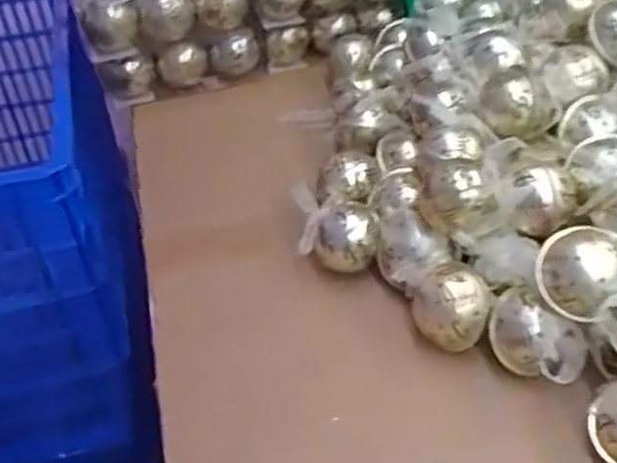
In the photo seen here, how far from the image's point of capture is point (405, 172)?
0.607 meters

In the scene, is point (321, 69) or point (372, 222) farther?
point (321, 69)

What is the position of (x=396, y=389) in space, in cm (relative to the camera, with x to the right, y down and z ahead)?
(6.0, 10.8, 51.4)

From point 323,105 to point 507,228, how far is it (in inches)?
11.24

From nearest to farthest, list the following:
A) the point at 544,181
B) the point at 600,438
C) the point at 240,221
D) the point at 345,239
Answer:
1. the point at 600,438
2. the point at 544,181
3. the point at 345,239
4. the point at 240,221

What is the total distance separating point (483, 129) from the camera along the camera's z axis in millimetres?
570

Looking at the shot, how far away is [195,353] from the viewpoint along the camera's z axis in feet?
1.842

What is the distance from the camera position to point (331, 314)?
569 millimetres

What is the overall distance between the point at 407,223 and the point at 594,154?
0.142 metres

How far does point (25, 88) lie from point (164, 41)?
611 mm

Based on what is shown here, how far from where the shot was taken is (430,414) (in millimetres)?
497

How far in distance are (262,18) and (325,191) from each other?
0.295m

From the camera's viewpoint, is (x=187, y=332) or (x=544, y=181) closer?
(x=544, y=181)

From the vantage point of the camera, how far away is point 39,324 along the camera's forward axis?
2.625 ft

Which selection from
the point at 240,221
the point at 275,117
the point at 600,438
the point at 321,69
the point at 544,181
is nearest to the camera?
the point at 600,438

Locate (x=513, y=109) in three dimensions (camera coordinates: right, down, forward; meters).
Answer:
(0.153, -0.091, 0.560)

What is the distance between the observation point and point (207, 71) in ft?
2.758

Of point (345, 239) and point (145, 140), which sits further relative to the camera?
point (145, 140)

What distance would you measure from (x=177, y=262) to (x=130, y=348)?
0.857ft

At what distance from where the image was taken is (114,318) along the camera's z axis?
824 mm

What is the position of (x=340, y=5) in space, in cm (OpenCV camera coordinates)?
(3.6, -25.1, 84.2)

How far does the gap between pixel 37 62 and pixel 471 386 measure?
102.1 centimetres

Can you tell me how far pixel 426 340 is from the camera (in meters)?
0.536
